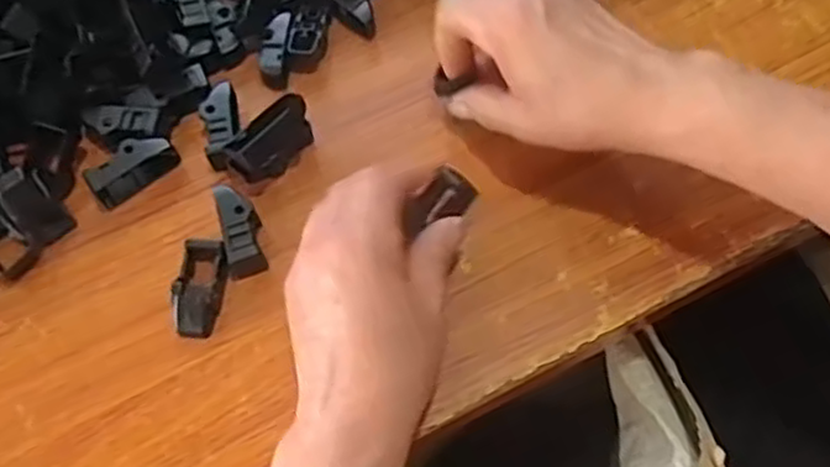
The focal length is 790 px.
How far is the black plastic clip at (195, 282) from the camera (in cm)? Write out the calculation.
Endpoints: (208, 238), (189, 338)
Physical size: about 5.3 cm
Apparent size = sqrt((208 - 189)^2 + (338 - 238)^2) = 102 px
Depth = focal length * physical size / apparent size = 790 * 5.3 / 102 = 41.0 cm
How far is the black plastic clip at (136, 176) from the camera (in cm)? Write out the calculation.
Endpoints: (92, 193), (169, 140)
Physical size: about 5.3 cm
Apparent size = sqrt((169 - 92)^2 + (193 - 140)^2) = 93 px
Depth = focal length * physical size / apparent size = 790 * 5.3 / 93 = 45.0 cm
